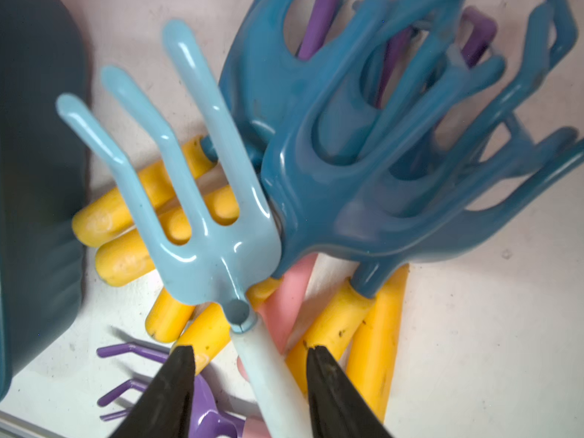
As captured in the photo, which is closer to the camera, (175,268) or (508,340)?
(175,268)

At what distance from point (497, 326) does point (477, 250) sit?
46 millimetres

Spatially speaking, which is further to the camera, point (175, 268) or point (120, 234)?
point (120, 234)

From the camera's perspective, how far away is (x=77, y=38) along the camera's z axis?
0.410 feet

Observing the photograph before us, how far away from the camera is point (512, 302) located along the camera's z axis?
0.524 feet

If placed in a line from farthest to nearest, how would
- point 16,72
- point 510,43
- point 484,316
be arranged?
point 484,316
point 510,43
point 16,72

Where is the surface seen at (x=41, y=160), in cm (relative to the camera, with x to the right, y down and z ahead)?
(-13.2, -2.9, 11.4)

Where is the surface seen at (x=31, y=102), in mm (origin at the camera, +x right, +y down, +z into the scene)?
(-127, -53, 105)

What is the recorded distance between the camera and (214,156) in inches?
4.87

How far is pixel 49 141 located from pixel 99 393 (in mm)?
196

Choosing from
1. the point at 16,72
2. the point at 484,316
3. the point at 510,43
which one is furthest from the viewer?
the point at 484,316

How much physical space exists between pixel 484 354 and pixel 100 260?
0.226 meters

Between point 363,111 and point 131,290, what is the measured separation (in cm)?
18.2

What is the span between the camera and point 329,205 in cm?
9.8

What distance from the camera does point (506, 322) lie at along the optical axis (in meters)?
0.163

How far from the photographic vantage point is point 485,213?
12.0 cm

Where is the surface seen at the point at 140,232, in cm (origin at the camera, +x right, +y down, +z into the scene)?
(-6.7, 0.5, 10.1)

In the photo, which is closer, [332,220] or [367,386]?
[332,220]

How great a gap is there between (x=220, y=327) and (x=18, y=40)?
0.160 m

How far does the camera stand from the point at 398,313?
0.491 ft

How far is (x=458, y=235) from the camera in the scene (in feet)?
0.388

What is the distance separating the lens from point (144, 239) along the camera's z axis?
101 millimetres

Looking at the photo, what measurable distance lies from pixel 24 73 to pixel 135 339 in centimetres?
17.1
